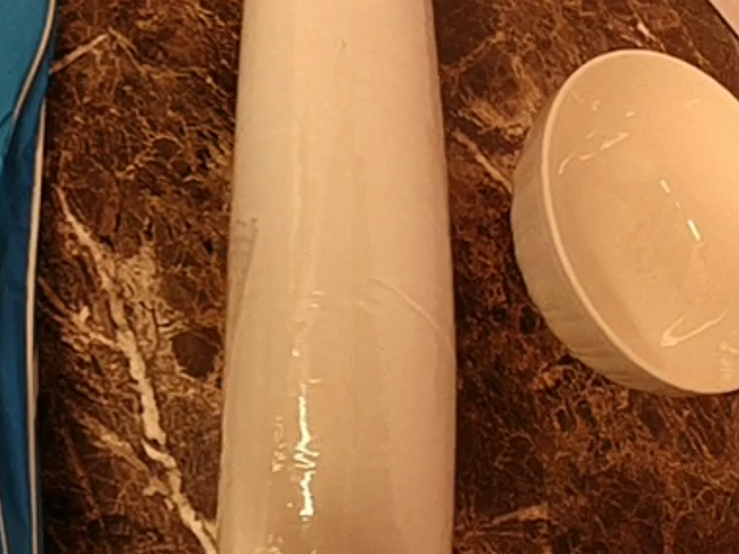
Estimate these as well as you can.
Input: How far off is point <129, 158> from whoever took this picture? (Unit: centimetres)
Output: 21.8 centimetres.
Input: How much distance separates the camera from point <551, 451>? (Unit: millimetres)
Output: 236 millimetres.
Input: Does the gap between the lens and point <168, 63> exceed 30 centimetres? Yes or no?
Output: No.
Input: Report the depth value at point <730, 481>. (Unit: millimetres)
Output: 258 millimetres.
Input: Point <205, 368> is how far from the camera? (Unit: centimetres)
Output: 20.8 centimetres.
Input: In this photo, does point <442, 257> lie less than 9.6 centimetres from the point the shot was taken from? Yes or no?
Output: No.
